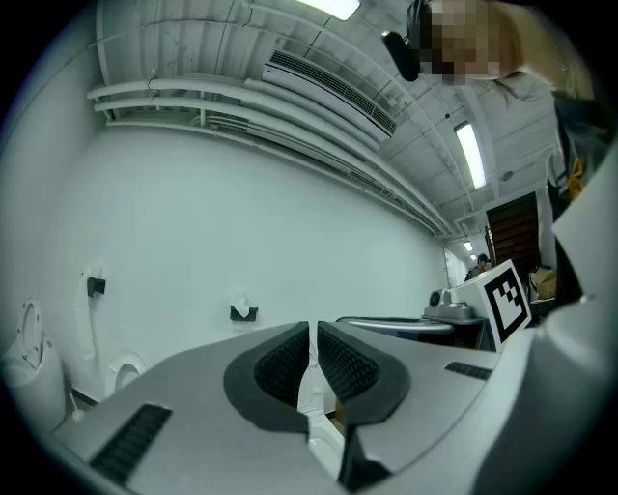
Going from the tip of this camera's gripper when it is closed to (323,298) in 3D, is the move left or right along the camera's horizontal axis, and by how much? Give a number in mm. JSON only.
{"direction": "right", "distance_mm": 102}

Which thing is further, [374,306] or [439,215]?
[439,215]

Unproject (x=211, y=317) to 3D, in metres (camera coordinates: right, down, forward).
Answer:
(-0.645, 0.452, 0.803)

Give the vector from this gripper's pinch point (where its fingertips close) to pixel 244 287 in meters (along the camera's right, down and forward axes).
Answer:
(-0.466, 0.218, 0.845)

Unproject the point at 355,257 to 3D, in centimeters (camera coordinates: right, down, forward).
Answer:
(48.7, 9.3, 151.7)

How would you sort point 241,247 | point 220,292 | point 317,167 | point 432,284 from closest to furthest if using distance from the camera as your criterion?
point 220,292, point 241,247, point 317,167, point 432,284

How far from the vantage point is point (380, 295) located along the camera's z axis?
61.94 inches

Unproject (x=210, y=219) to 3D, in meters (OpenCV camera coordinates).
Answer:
(-0.729, -0.213, 0.943)

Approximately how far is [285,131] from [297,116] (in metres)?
0.18

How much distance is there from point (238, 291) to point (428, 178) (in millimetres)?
2882

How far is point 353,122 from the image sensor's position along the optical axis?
1109 millimetres

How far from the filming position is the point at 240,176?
1129 millimetres

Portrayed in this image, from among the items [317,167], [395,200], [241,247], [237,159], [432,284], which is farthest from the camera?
[432,284]

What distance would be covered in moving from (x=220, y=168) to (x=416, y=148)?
7.235 feet

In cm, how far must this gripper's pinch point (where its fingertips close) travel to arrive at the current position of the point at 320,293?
115.9

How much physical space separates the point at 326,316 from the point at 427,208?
2.48 m

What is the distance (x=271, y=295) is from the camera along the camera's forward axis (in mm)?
1029

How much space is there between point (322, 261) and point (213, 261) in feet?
2.86

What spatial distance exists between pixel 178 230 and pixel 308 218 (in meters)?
1.07

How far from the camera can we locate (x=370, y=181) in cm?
178.7

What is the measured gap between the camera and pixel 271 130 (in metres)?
1.16

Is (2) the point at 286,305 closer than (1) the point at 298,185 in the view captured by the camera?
Yes

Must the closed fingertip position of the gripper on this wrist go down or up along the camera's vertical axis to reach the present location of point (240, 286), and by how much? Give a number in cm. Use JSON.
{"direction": "down", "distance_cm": 21.0}

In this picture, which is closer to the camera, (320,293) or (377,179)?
(320,293)

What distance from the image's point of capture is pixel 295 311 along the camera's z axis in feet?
3.54

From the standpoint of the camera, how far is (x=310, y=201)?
1.42 m

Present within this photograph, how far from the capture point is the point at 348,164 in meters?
1.55
